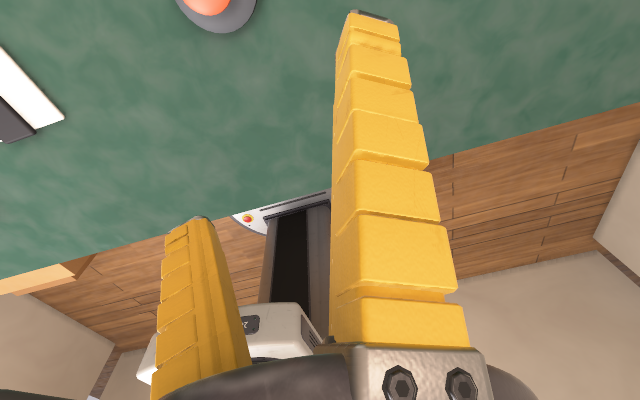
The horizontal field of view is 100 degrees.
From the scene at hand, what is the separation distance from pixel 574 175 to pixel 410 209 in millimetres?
1900

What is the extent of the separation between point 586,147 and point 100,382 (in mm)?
4210

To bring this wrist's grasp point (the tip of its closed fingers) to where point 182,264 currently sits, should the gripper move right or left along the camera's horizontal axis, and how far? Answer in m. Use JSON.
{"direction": "left", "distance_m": 0.057}

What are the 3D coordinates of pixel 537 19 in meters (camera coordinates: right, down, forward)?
(0.263, -0.218, 0.327)

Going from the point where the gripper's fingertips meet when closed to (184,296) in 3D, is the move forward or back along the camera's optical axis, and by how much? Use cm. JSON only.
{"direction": "back", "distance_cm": 4.0}

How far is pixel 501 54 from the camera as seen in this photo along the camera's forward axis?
348mm

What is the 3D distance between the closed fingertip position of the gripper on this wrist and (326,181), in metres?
0.313

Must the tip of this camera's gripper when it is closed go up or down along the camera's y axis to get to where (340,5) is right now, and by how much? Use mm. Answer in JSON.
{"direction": "up", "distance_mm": 216}

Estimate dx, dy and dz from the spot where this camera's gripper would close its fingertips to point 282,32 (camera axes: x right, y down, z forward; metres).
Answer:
(-0.042, -0.194, 0.178)

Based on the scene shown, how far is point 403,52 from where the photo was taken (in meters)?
0.340

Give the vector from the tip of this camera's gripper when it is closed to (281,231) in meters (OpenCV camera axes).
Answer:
(-0.147, 0.126, 0.906)

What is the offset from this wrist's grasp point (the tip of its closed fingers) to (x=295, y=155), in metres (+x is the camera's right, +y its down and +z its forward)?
(-0.036, -0.065, 0.279)

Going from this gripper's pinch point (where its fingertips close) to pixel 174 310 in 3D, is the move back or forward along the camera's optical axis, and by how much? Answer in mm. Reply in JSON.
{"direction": "back", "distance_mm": 44}

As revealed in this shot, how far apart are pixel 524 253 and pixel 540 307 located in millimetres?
333

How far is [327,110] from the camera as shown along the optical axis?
380 millimetres

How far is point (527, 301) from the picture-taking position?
169.7 cm

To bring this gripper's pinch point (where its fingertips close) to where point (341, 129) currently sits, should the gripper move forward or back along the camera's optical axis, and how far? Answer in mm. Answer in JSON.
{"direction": "back", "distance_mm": 74}

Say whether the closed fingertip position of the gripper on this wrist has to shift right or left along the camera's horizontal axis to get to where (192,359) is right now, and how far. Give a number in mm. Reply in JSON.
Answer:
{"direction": "left", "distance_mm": 36}

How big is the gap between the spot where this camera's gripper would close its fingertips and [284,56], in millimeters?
264

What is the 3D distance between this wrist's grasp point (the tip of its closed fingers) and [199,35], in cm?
29.2
